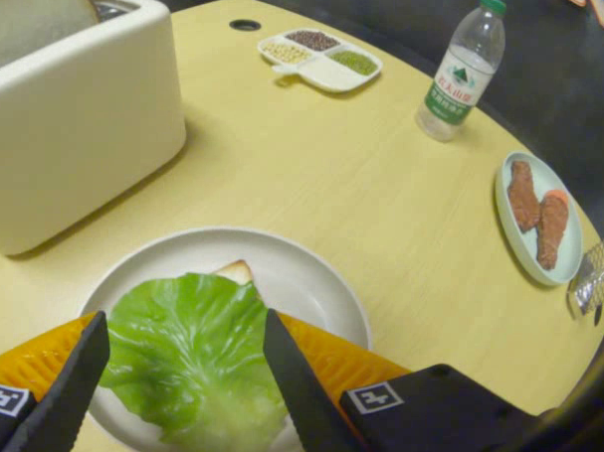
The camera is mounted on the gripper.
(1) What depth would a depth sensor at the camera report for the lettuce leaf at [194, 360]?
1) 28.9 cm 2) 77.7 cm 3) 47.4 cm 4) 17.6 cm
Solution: 4
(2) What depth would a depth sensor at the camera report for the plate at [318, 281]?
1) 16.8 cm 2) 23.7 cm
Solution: 2
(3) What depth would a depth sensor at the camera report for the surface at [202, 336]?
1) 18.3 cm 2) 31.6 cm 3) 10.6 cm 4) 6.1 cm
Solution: 1
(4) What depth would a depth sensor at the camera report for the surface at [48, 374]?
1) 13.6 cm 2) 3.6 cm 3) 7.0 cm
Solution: 3
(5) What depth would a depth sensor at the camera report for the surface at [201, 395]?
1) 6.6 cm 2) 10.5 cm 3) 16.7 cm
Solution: 3
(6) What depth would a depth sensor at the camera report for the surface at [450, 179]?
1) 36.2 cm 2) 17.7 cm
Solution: 1
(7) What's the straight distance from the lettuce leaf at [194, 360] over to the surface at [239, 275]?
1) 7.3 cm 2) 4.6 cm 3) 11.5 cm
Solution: 1
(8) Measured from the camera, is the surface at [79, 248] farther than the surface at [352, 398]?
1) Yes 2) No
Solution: 1
